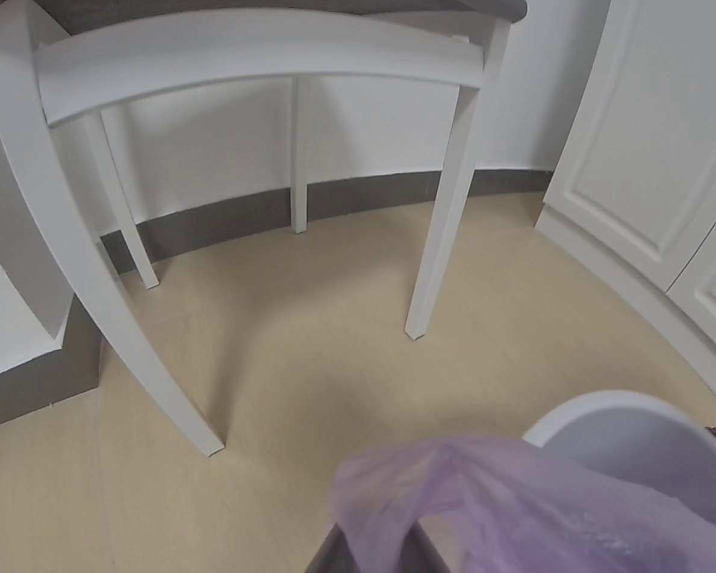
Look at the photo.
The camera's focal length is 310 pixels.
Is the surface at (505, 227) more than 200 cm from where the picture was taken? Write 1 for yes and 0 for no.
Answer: 0
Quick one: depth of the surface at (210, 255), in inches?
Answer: Its depth is about 24.3 in.
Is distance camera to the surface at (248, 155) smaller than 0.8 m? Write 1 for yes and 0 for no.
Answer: 1
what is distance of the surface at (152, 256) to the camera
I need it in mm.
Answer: Looks like 584 mm.
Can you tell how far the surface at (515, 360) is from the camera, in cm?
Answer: 45.6 cm from the camera.
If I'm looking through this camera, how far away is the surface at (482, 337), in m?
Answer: 0.490 m from the camera.
